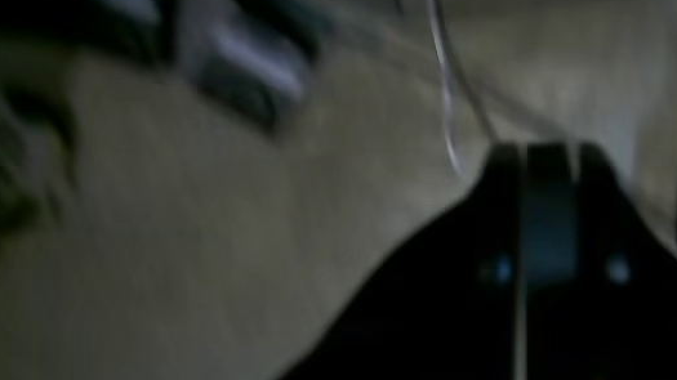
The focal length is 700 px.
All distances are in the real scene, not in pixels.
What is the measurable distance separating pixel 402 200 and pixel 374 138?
0.078 m

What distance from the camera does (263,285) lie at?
0.907 metres

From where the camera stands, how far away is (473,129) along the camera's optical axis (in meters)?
0.731

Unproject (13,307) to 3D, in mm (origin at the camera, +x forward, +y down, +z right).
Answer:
(1035, 153, -395)

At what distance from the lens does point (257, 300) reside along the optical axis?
0.921m

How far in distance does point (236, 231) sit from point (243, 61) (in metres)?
0.218

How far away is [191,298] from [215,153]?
214mm

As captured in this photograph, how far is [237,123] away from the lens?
0.801 meters

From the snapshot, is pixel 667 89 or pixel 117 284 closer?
pixel 667 89

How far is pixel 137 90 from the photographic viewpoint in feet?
2.675

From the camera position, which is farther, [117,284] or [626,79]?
[117,284]

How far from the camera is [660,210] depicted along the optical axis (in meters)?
0.704

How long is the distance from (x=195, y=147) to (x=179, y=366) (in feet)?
1.109

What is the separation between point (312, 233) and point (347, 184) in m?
0.081

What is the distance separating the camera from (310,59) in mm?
744

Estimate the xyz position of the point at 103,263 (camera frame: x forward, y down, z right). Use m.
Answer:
(0.957, 0.091, -0.269)

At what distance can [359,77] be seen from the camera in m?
0.738

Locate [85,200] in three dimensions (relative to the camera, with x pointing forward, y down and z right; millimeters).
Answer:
(915, 14, -274)

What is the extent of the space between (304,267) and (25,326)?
406 mm

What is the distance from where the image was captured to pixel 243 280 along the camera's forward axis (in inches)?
35.88
